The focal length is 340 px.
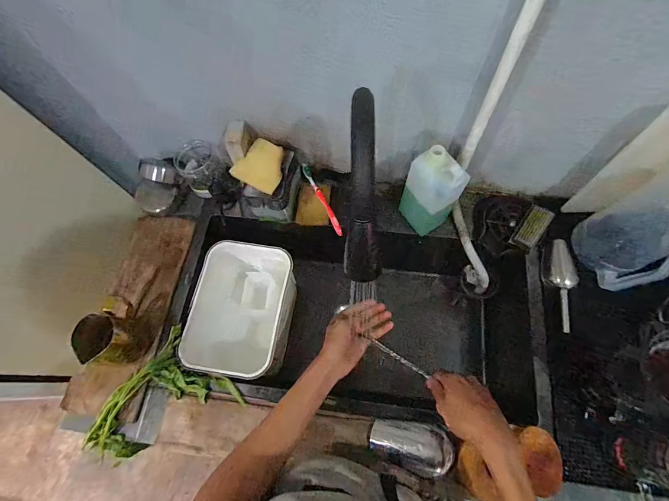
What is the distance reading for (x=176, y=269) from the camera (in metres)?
0.72

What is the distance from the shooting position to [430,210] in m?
0.63

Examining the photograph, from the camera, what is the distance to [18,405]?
54.28 inches

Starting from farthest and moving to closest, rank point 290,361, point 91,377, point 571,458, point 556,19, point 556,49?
1. point 290,361
2. point 91,377
3. point 571,458
4. point 556,49
5. point 556,19

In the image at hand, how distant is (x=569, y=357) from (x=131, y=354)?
82.6 centimetres

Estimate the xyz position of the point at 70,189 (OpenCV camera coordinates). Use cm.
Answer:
(-60.2, -13.8, 76.5)

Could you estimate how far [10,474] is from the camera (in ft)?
4.70

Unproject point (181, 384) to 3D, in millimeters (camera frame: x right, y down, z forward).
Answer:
(-280, 244, 614)

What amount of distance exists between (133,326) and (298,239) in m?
0.38

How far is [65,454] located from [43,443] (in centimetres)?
12.2

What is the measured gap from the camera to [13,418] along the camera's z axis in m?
1.36

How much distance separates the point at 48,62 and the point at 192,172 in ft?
0.93

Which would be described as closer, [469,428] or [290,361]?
[469,428]

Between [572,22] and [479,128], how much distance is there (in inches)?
6.85

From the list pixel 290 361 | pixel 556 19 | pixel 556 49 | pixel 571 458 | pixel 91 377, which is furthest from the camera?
pixel 290 361

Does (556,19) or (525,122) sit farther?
(525,122)

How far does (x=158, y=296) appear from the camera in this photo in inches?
27.19

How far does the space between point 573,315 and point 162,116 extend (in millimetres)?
1008

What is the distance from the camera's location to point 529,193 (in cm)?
72.9

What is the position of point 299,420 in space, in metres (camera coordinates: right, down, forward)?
(-0.053, 0.257, 0.508)

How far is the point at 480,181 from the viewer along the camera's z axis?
72.9 centimetres

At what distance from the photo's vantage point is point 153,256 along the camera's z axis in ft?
2.39

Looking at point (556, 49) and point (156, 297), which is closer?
point (556, 49)
